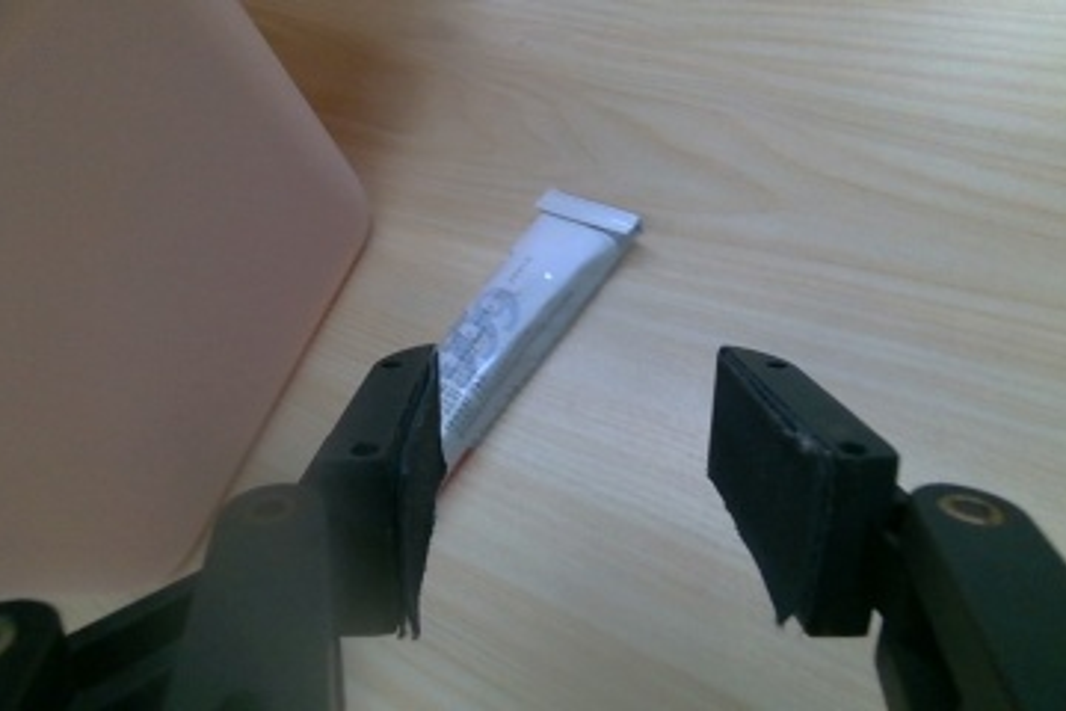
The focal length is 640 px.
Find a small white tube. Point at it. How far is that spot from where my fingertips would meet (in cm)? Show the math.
Where the fingertips would meet: pixel (570, 404), depth ≈ 11.2 cm
Small white tube: pixel (567, 253), depth ≈ 18.5 cm
Ahead = object depth − fingertip depth = 18.5 − 11.2 = 7.3 cm
Right of the fingertips ≈ 0.5 cm
Down from the fingertips ≈ -3.8 cm
Total distance = √(ahead² + right² + down²) = √(7.3² + 0.5² + (-3.8)²) = 8.2 cm
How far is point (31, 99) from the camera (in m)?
0.113
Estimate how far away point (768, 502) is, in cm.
8.2
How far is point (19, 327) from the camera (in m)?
0.126
